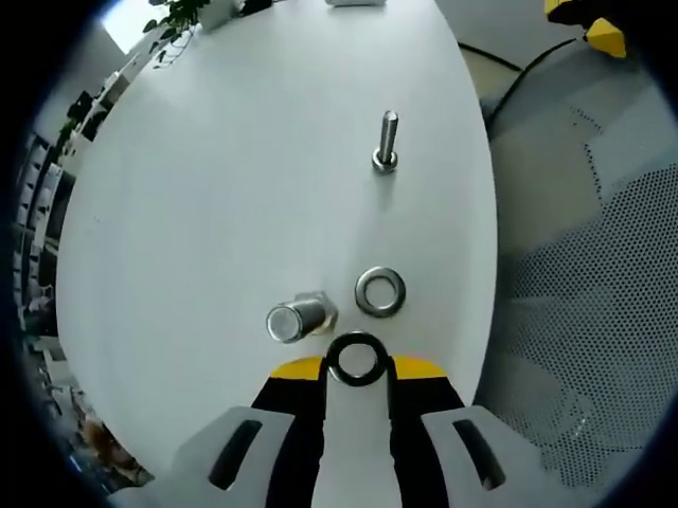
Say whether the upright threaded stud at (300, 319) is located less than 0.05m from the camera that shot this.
no
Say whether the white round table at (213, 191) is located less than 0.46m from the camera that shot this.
yes
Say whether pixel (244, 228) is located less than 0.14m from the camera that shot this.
no
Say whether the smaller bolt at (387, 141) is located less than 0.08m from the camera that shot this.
no
